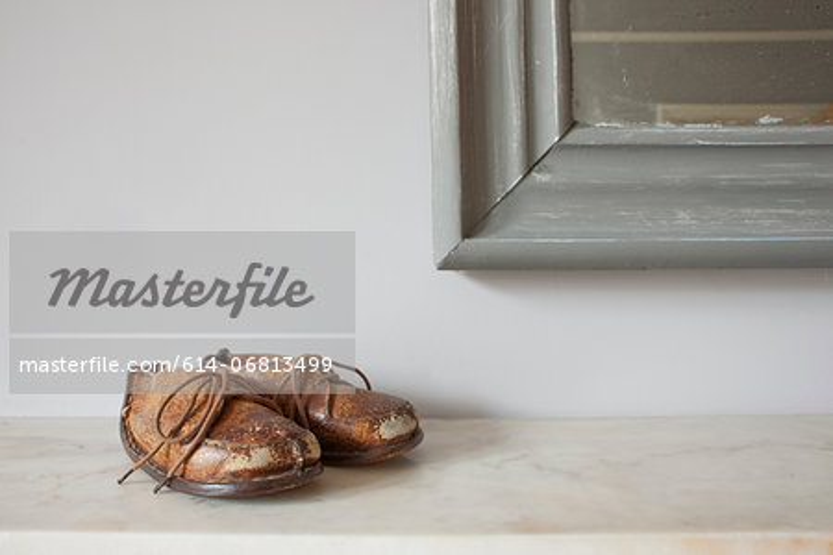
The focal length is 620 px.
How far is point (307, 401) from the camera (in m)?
0.482
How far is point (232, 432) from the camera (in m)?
0.414
